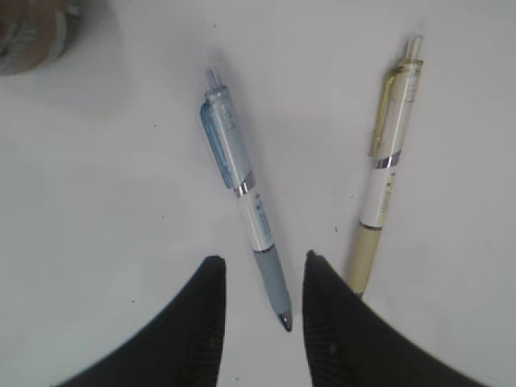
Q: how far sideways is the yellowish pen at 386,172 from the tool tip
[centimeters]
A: 6.1 cm right.
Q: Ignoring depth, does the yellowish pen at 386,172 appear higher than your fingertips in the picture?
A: Yes.
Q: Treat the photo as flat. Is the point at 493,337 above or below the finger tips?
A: Below.
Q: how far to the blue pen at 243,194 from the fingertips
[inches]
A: 3.2 in.
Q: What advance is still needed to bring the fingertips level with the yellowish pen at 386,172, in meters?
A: 0.086 m.
